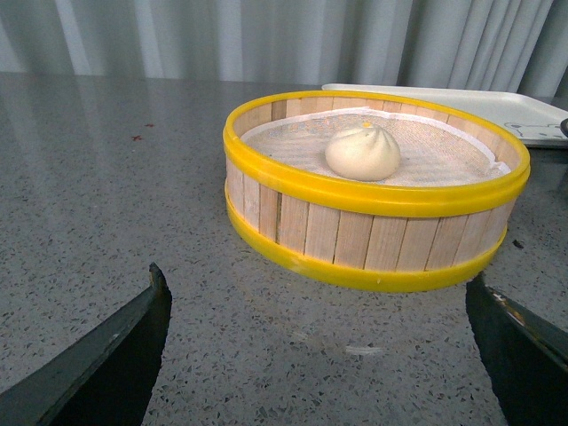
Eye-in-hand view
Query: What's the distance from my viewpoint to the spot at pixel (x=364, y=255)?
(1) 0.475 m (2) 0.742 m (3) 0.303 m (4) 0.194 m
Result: (4) 0.194 m
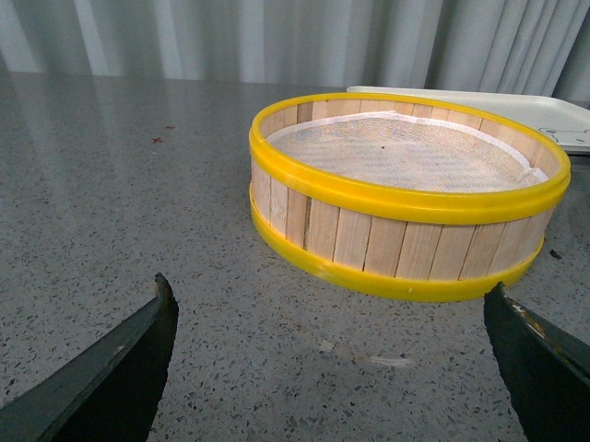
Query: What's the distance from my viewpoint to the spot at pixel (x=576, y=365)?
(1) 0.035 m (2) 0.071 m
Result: (2) 0.071 m
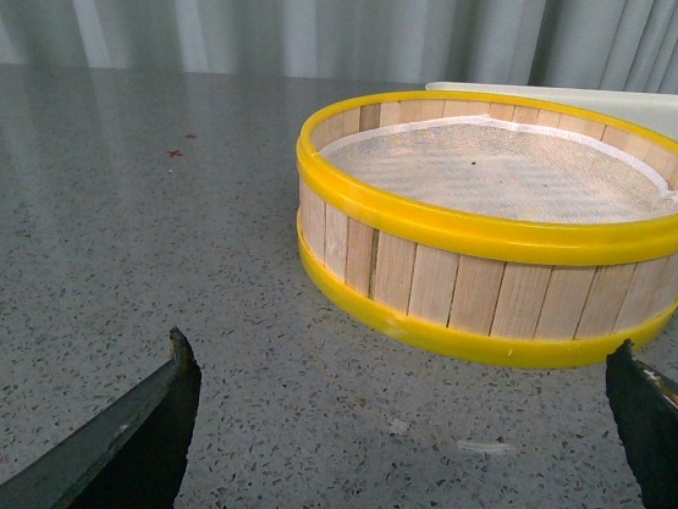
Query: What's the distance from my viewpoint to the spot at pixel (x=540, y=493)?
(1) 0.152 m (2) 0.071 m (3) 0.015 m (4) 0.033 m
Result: (1) 0.152 m
